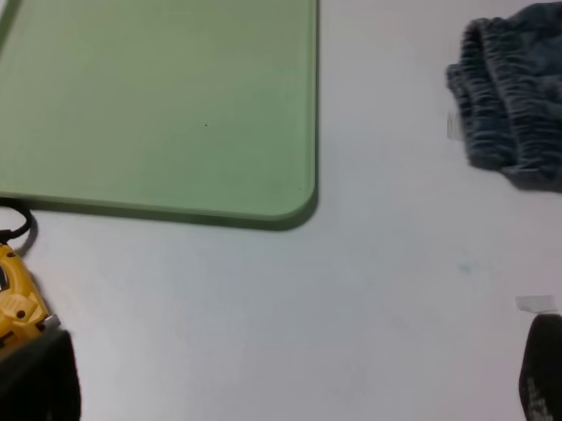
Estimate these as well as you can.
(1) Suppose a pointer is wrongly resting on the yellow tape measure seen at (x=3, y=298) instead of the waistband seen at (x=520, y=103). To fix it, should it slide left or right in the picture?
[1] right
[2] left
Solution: 1
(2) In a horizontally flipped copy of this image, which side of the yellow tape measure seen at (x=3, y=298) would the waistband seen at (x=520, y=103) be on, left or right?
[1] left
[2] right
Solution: 1
